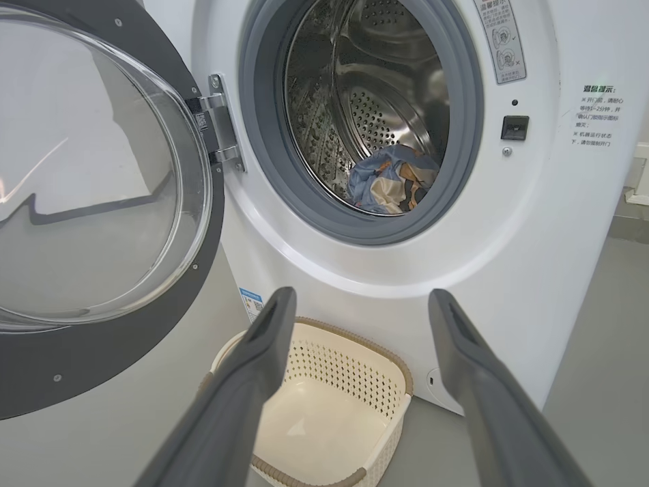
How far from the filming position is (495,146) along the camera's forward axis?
0.992ft

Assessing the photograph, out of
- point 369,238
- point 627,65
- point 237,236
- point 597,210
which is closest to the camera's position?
point 627,65

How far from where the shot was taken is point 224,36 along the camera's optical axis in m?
0.420

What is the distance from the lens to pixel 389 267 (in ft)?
1.477

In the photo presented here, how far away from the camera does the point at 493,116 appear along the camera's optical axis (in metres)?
0.291

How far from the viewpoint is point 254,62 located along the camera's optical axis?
41.4 centimetres

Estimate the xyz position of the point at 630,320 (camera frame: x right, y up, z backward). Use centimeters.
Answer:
(62.3, -15.8, -61.3)

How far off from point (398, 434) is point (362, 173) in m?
0.389

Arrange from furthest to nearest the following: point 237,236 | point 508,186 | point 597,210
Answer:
point 237,236
point 508,186
point 597,210

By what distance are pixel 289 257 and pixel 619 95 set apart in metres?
0.439

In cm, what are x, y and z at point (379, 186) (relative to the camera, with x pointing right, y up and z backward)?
(8.9, 9.1, -52.5)

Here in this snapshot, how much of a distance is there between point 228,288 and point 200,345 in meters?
0.201

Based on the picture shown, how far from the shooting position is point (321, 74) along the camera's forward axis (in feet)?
2.093

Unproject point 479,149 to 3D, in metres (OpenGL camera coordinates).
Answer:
(0.152, 0.092, -0.314)

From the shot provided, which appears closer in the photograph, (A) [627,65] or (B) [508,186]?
(A) [627,65]

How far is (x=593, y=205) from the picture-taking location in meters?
0.261

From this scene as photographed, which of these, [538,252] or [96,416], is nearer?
[538,252]

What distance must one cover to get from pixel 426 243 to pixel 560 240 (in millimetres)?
145

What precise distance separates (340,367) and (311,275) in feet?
0.541

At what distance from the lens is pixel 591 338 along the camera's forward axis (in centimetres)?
59.1

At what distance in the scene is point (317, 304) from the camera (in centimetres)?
55.2

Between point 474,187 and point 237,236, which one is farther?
point 237,236

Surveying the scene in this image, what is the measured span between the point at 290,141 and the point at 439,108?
326mm
